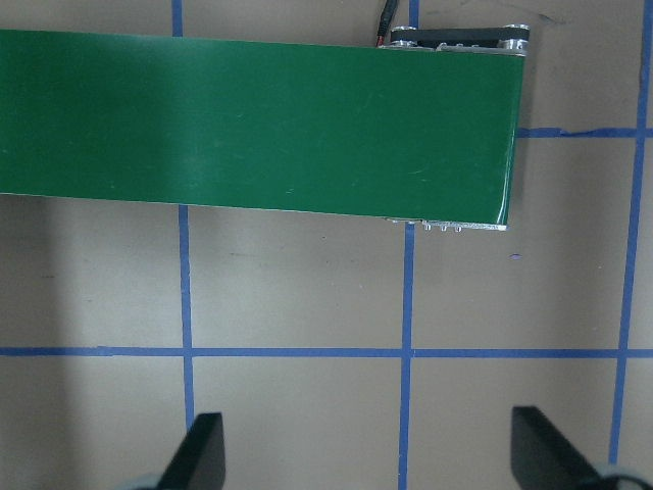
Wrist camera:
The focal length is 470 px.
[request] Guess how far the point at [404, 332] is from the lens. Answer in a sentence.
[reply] From the viewpoint of this photo, the point at [404, 332] is 525 millimeters away.
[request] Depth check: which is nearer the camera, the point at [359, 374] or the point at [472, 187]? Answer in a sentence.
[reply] Checking the point at [359, 374] against the point at [472, 187], the one with less depth is the point at [472, 187].
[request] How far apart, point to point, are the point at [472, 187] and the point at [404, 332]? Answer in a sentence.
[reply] The distance separating the point at [472, 187] and the point at [404, 332] is roughly 183 millimeters.
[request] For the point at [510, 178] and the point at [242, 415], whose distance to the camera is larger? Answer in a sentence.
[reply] For the point at [510, 178] versus the point at [242, 415], the deeper object is the point at [242, 415].
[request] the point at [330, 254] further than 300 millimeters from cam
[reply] yes
